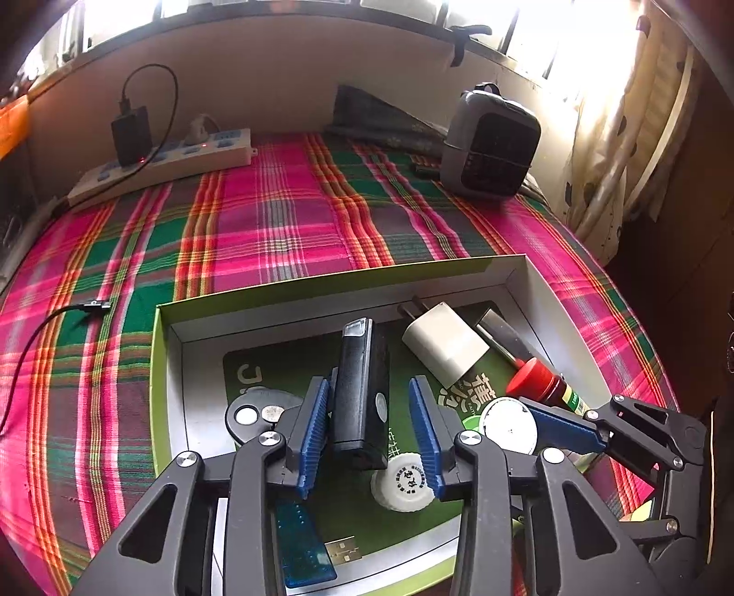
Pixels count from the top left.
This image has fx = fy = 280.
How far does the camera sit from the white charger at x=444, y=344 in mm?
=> ~144 mm
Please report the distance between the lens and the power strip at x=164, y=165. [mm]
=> ~223 mm
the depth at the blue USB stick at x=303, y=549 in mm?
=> ~81 mm
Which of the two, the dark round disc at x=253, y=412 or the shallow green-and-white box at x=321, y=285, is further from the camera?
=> The shallow green-and-white box
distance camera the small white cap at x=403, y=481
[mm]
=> ~101 mm
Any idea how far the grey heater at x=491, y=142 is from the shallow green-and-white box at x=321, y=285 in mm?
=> ~253 mm
